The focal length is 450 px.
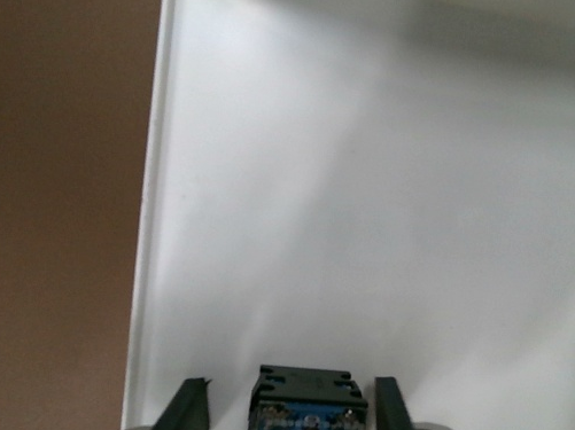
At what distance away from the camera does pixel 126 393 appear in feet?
0.497

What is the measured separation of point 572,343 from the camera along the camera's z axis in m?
0.163

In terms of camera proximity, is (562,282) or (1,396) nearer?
(562,282)

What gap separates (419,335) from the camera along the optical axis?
0.521ft

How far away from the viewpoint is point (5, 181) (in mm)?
290

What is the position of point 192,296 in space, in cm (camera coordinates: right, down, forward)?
(-3.2, 2.8, 15.3)

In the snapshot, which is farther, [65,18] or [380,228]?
[65,18]

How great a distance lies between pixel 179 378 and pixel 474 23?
0.161m

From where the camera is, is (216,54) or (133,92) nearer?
(216,54)

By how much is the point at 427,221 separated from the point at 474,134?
3.5 cm

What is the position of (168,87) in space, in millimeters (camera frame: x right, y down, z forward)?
(-38, -41, 148)

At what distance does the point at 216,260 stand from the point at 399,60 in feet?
0.305

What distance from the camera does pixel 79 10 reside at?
286mm

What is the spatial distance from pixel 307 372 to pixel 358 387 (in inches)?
0.84

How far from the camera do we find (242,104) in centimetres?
15.0

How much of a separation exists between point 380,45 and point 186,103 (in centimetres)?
6.8

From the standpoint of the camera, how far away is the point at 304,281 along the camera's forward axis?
0.509ft

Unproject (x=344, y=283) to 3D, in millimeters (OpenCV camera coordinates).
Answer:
(20, 25, 156)

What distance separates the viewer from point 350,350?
158 millimetres

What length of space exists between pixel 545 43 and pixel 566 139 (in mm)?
35

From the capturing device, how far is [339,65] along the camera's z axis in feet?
0.496
